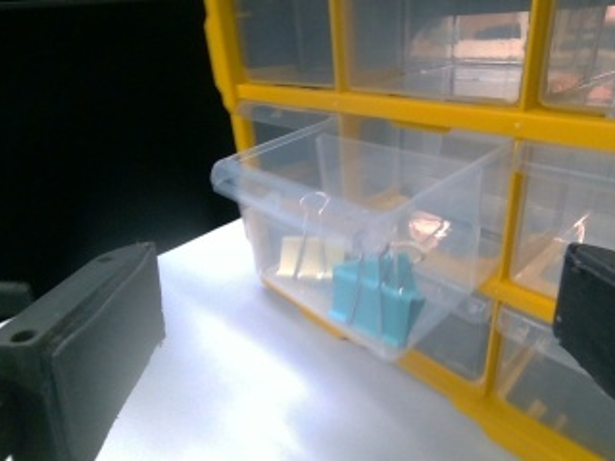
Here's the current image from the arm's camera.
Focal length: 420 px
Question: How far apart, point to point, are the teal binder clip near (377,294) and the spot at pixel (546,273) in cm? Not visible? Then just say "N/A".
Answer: 9.8 centimetres

